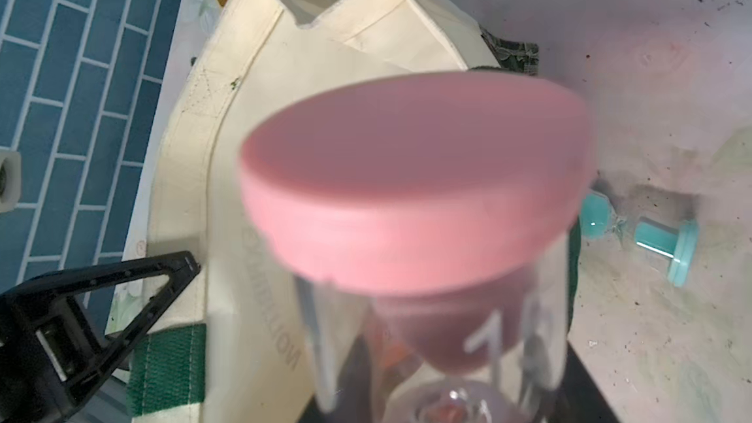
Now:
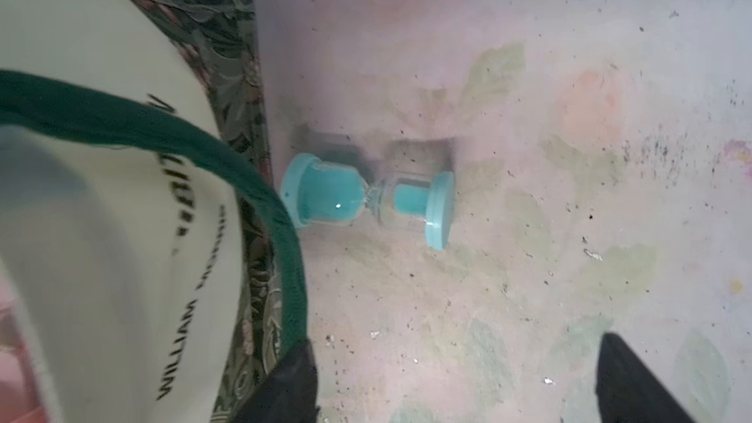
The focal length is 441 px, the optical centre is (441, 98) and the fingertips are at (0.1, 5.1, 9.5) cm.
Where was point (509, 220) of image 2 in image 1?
[743, 282]
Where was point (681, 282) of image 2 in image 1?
out of view
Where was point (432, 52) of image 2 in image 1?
[690, 118]
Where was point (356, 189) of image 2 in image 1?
[605, 215]
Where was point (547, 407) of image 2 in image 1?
out of view
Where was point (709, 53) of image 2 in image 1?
out of view
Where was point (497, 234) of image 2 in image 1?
[729, 292]
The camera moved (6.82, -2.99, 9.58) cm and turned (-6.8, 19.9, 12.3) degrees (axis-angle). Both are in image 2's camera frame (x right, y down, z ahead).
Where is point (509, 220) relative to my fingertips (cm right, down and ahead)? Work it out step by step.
Same point in image 1: (743, 282)
Lens distortion: small
Without the rotation = (743, 282) rotated by (6.8, -19.9, -12.3) degrees = (570, 159)
Shift in x = 570 - 509 = 61 px
Pixels from centre = 570 - 441 = 129 px
Depth = (focal length * move right - pixels from centre * move ahead) / shift = (441 * 6.82 - 129 * 9.58) / 61 = (3007.62 - 1235.82) / 61 = 1771.8 / 61 = 29.0 cm
Right of the camera ≈ 4.4 cm
Down from the camera ≈ 7.5 cm
Offset = (right, down, depth) - fingertips = (4.4, 7.5, 29.0) - (0.1, 5.1, 9.5) = (4.3, 2.4, 19.5) cm
Between the fingers? no
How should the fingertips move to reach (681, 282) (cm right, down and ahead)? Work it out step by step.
Same point in image 1: out of view, so can't triangulate
Depth by eye ≈ 27.0 cm
Right of the camera ≈ 14.7 cm
Down from the camera ≈ 10.5 cm
Offset = (right, down, depth) - fingertips = (14.7, 10.5, 27.0) - (0.1, 5.1, 9.5) = (14.6, 5.4, 17.5) cm
Between the fingers? no
